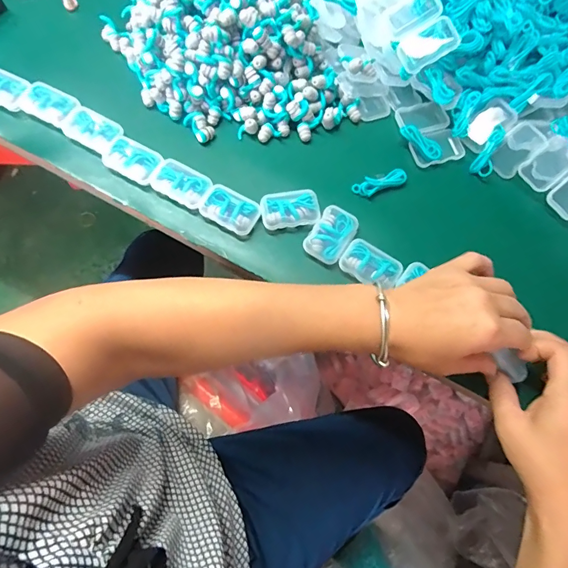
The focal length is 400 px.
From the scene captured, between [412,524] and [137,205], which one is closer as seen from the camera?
[137,205]

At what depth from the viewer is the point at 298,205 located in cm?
38.7

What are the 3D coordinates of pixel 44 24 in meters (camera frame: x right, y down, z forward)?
(-0.281, -0.304, 0.464)

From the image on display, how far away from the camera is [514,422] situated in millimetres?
305

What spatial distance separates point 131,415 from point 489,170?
1.482 feet

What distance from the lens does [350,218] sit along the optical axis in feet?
1.271

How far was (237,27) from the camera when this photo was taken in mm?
391

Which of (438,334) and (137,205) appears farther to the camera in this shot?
(137,205)

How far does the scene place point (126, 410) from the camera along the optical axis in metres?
0.411

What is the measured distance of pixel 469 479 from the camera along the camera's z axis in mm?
953

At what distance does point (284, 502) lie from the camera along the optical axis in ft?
1.496

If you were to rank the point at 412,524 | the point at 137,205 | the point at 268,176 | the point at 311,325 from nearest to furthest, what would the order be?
1. the point at 311,325
2. the point at 137,205
3. the point at 268,176
4. the point at 412,524

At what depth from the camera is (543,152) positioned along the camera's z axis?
0.421 meters

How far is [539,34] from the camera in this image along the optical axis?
16.28 inches

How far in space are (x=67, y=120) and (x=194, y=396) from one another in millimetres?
378

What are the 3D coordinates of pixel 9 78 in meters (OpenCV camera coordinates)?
(-0.289, -0.216, 0.417)

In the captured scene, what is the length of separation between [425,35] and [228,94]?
0.691 ft

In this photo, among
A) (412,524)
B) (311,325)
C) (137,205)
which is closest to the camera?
(311,325)

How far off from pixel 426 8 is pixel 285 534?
0.573 meters

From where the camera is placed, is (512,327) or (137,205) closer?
(512,327)

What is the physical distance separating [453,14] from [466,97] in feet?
0.268

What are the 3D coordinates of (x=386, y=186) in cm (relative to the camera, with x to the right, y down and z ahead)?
(10.5, -9.9, 40.5)
